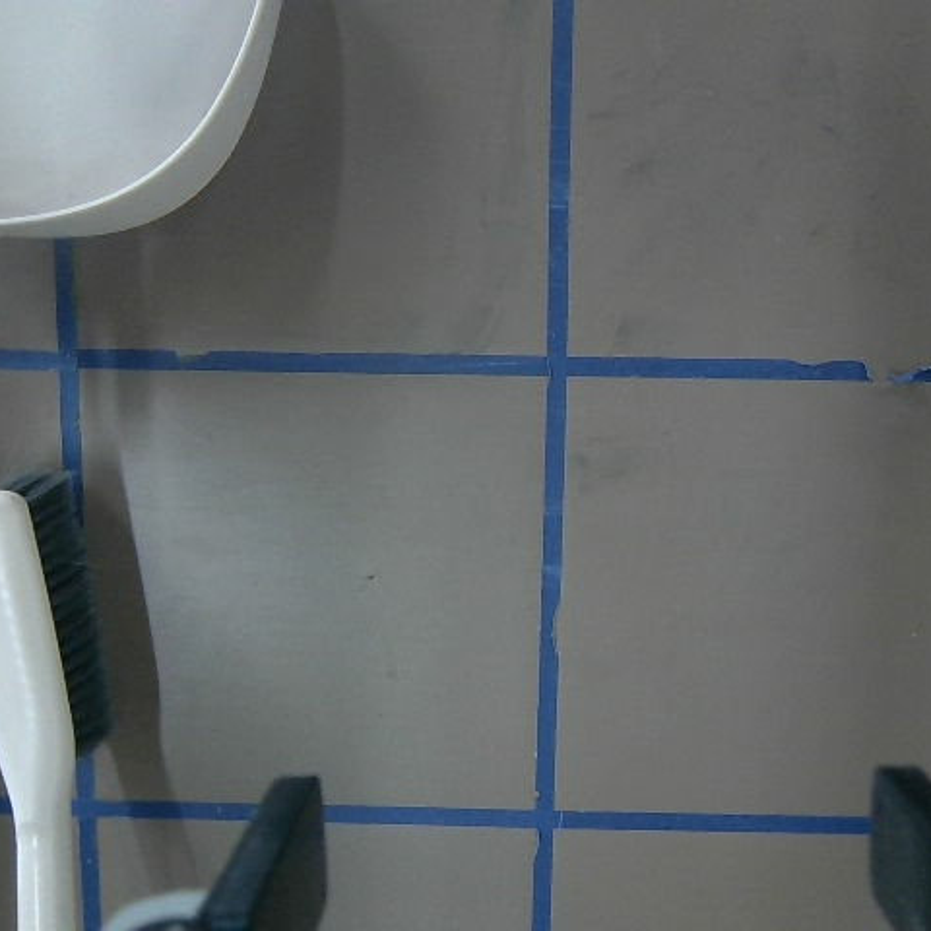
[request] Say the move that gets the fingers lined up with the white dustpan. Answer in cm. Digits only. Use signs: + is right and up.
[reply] (-23.7, 20.1)
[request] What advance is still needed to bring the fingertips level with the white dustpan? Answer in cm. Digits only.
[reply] 29.3
